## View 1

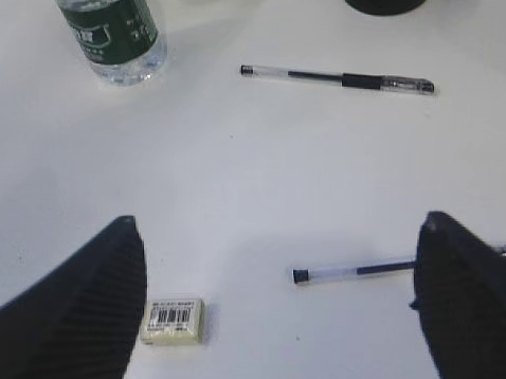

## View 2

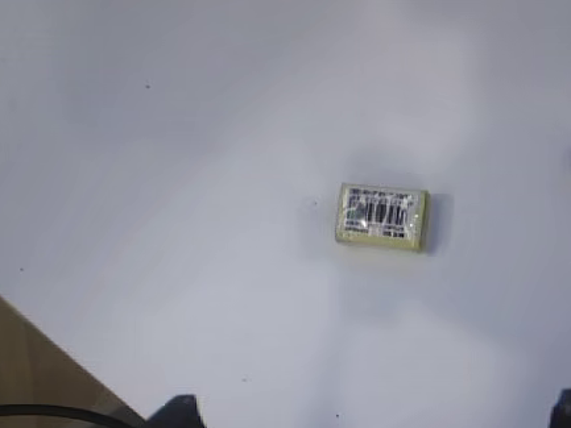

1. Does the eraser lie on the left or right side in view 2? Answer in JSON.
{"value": "right"}
